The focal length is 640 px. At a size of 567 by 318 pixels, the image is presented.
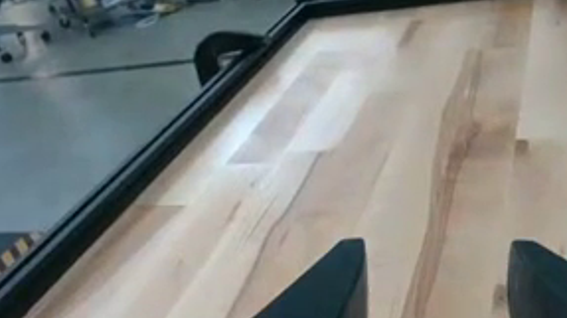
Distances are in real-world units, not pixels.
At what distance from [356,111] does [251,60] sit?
18.3cm

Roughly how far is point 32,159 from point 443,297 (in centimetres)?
239.4

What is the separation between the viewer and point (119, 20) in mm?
3857

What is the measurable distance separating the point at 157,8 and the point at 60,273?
3.548m

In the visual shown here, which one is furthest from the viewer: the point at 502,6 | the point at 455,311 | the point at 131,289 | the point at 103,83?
the point at 103,83

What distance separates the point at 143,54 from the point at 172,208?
2872 millimetres

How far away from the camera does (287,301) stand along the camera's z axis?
82 mm

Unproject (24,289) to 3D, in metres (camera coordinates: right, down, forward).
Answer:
(-0.148, 0.076, 0.398)

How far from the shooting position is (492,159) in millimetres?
389

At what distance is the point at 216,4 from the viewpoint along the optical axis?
3.629 metres

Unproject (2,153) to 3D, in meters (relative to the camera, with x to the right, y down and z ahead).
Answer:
(-1.050, -0.023, 2.610)

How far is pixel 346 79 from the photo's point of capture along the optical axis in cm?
57.2

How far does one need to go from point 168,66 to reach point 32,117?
0.597 m

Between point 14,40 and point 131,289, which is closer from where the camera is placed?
point 131,289

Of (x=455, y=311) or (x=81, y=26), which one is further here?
(x=81, y=26)

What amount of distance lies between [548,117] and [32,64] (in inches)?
137.09

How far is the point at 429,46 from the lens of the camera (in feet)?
1.938

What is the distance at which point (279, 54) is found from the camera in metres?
0.686

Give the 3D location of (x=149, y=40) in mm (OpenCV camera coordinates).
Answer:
(-668, -604, 3393)

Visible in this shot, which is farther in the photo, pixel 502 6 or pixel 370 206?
pixel 502 6

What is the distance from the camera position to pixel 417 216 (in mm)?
354

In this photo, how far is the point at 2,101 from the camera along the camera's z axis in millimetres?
3120

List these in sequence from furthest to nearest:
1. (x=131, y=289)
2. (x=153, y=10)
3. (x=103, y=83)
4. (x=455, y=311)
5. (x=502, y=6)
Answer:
(x=153, y=10) → (x=103, y=83) → (x=502, y=6) → (x=131, y=289) → (x=455, y=311)
